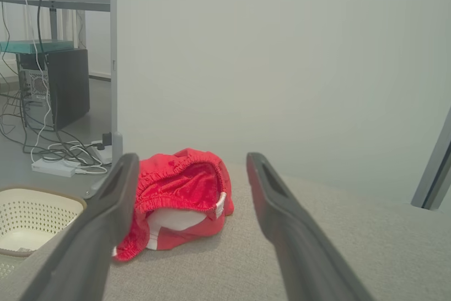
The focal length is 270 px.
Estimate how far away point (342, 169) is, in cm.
74.9
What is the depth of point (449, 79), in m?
0.603
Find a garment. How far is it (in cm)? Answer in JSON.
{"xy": [181, 190], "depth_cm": 30.2}
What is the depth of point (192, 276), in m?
0.278
